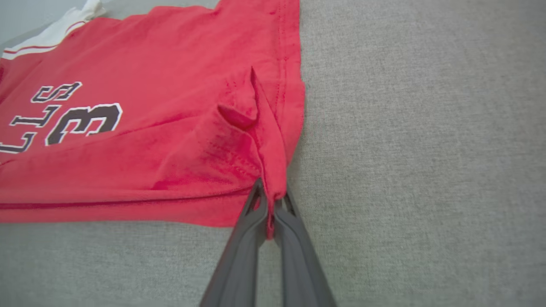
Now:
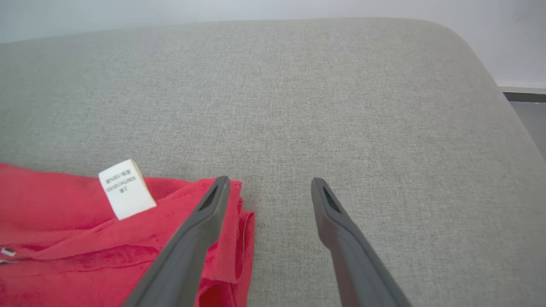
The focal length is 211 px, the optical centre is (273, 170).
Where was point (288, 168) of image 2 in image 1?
[329, 36]
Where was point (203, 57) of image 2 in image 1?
out of view
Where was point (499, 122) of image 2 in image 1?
out of view
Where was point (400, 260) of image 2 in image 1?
[473, 92]
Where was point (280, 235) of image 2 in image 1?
[328, 91]
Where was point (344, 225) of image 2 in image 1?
on the gripper
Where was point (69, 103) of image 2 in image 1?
hidden
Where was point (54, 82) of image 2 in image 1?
hidden
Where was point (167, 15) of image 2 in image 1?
out of view
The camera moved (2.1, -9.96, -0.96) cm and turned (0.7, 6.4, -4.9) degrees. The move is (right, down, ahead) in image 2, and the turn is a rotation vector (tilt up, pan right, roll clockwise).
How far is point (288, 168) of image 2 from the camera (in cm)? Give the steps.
Same point in image 1: (329, 36)
Lens distortion: small
Corrected for the turn = (329, 36) rotated by (-0.7, -6.4, 4.9) degrees = (315, 47)
Disparity in y = 47 - 168 = -121 px
Pixels from centre = 47 - 170 = -123 px
Depth = (focal length × move down - pixels from centre × move ahead) / disparity = (211 × (-9.96) - (-123) × (-0.96)) / (-121) = (-2101.56 - 118.08) / (-121) = -2219.64 / (-121) = 18.3 cm
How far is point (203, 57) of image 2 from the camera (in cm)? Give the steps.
Same point in image 1: out of view, so can't triangulate
Estimated depth ≈ 26.1 cm
